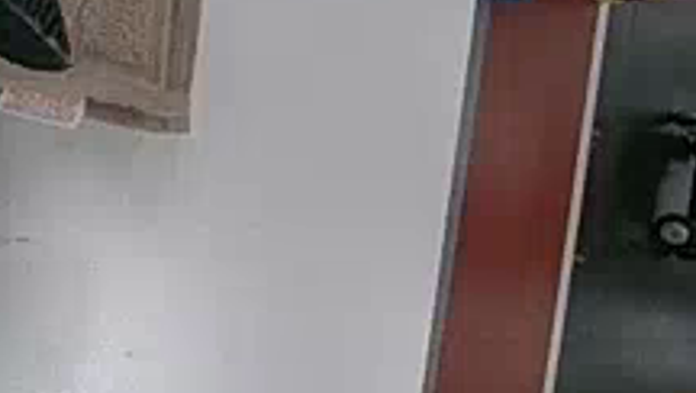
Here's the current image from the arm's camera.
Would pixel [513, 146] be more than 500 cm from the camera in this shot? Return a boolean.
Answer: false
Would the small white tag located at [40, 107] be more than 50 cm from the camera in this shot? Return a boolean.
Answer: false
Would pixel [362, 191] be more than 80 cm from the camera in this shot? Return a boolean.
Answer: false
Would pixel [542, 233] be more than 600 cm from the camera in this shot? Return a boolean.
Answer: false
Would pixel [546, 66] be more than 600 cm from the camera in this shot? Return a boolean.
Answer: false
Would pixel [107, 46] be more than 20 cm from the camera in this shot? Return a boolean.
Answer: true
